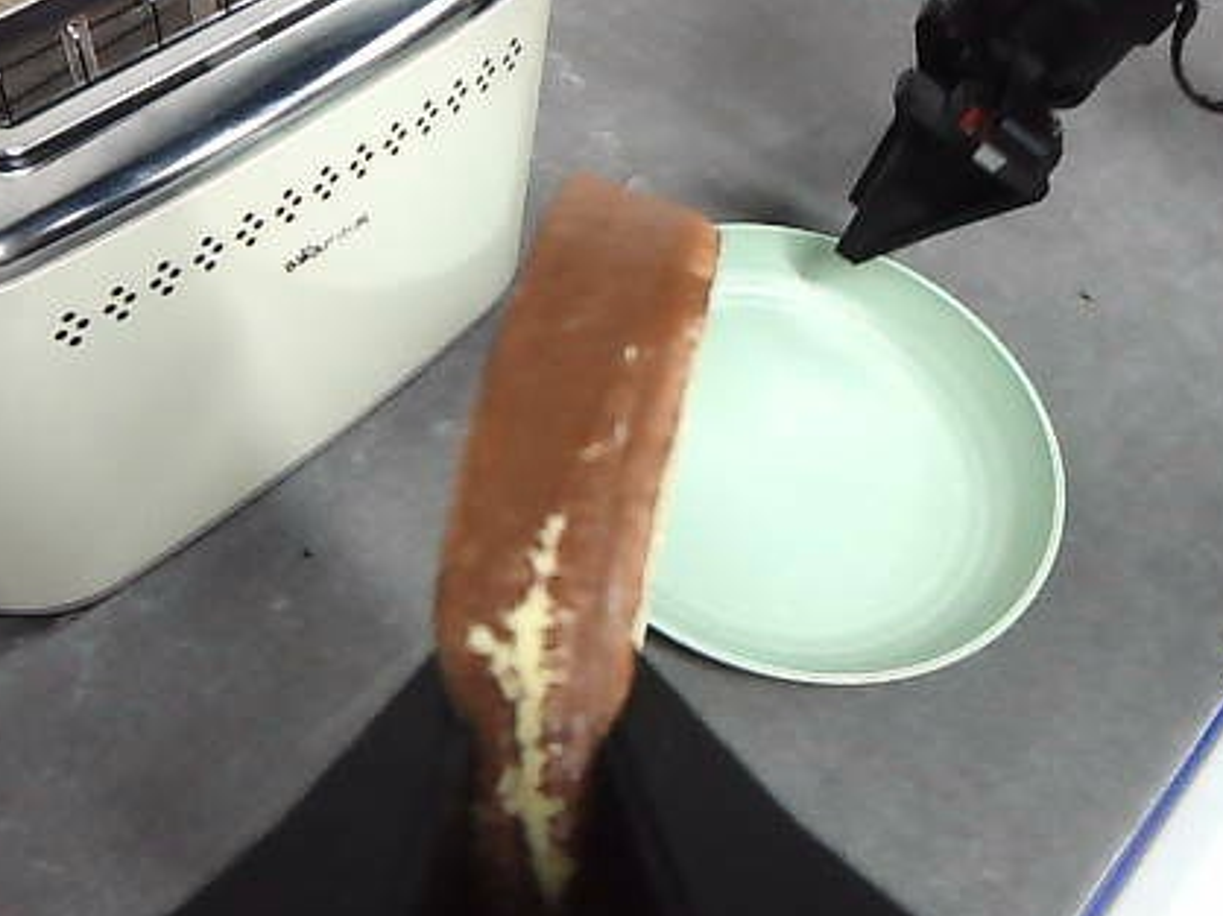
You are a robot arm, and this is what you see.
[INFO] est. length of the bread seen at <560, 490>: 5.4 cm
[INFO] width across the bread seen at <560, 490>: 1.5 cm
